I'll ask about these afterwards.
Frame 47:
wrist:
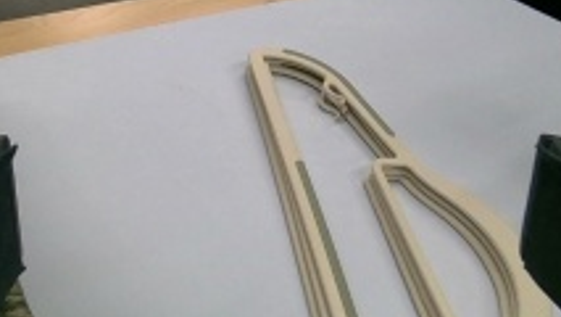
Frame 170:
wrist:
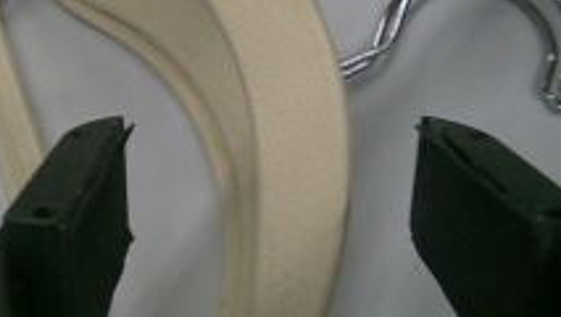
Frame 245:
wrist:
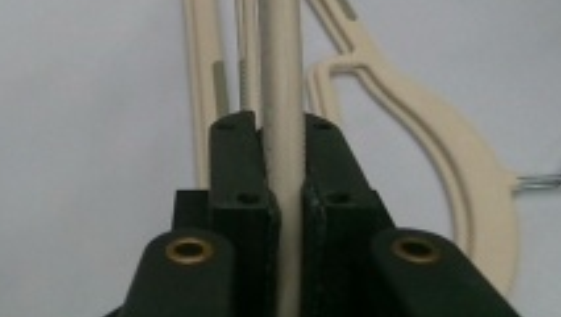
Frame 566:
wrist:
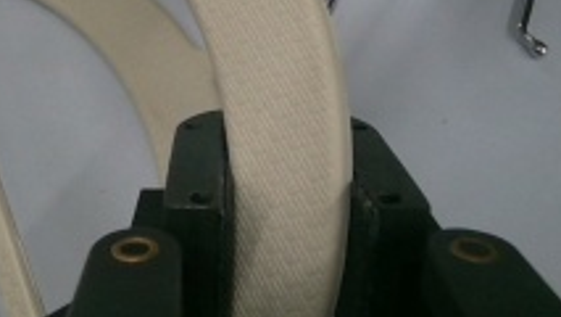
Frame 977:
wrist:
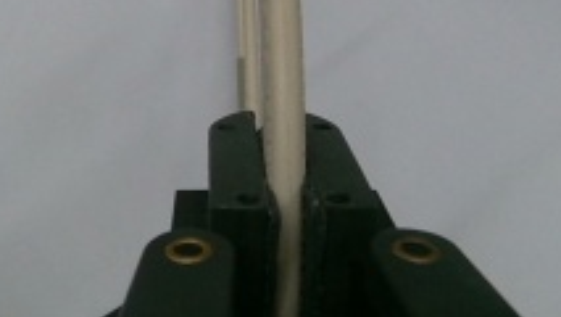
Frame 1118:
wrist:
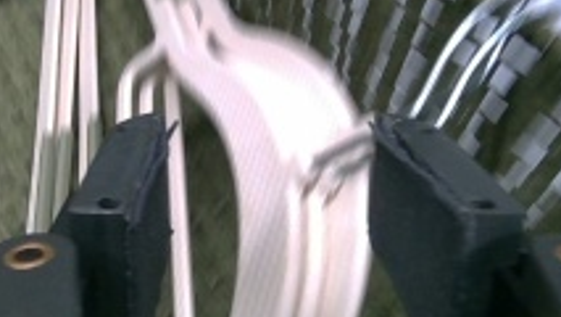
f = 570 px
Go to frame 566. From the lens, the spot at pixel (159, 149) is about 4.9 in away.
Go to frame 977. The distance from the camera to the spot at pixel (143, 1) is 10.2 in.
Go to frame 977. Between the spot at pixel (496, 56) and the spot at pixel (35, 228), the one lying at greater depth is the spot at pixel (496, 56).
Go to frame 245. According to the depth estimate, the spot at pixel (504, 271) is 9.6 in from the camera.
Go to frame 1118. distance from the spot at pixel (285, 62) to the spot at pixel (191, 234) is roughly 3.6 in
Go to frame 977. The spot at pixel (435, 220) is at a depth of 8.1 in.
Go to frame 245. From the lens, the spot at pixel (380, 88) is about 11.4 in away.
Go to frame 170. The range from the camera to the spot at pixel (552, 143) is 6.1 in.
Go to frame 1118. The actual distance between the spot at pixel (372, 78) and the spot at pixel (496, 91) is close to 2.1 in.
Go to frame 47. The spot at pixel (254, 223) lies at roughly 13.2 in from the camera.
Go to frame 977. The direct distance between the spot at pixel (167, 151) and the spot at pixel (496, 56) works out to 5.4 in.
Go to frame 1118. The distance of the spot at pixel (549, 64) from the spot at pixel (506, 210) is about 3.1 in.
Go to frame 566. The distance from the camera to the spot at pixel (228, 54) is 3.1 in.
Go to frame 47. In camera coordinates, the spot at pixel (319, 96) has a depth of 17.6 in.
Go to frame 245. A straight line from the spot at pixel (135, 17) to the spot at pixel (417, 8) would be 6.2 in long.
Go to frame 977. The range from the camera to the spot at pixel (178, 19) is 9.9 in.
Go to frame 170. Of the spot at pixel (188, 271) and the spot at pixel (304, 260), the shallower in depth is the spot at pixel (304, 260).
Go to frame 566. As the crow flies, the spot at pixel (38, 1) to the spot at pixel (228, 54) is 3.3 in.
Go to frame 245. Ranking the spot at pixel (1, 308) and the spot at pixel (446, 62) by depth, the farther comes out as the spot at pixel (446, 62).
